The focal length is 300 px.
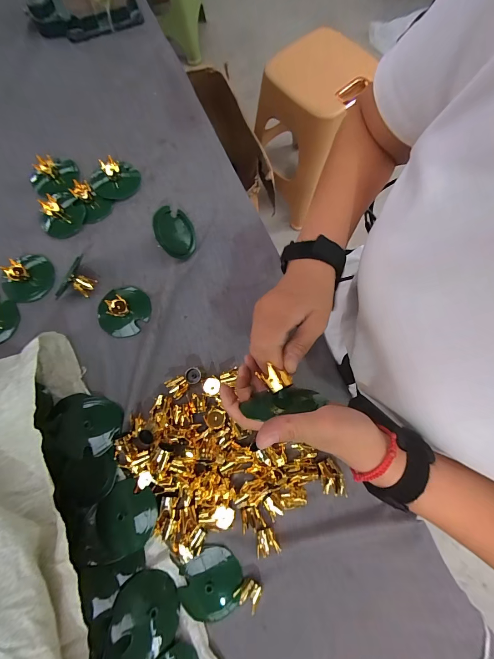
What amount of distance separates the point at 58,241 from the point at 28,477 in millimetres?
338

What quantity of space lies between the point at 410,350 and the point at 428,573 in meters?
0.317

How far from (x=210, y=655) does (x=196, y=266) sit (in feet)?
1.584

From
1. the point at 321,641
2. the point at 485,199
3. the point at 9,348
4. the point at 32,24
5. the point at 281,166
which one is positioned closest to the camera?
the point at 485,199

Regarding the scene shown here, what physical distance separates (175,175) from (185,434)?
1.365 feet

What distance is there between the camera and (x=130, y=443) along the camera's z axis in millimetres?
385

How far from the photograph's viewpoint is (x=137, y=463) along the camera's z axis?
37.8 centimetres

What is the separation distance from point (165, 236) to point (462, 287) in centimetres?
36.3

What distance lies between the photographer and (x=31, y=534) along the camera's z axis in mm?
281

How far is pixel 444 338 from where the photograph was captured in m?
0.217

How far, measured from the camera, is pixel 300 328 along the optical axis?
0.273 m

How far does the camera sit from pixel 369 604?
360mm

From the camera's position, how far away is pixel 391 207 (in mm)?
255

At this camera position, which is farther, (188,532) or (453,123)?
(188,532)

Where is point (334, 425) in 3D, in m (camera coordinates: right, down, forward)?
(0.064, 0.070, 0.220)

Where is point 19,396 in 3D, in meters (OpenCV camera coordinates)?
(-0.247, 0.073, 0.325)

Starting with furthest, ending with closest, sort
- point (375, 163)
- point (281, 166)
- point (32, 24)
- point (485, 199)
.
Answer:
point (281, 166) > point (32, 24) > point (375, 163) > point (485, 199)

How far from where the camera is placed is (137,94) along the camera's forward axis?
54.7 centimetres

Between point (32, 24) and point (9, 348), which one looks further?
point (32, 24)

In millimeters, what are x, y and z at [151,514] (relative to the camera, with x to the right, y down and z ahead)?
(-130, 252, 408)

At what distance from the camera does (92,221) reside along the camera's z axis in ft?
1.596

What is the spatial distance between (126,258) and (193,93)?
34.8 centimetres

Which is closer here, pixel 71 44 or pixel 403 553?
pixel 403 553
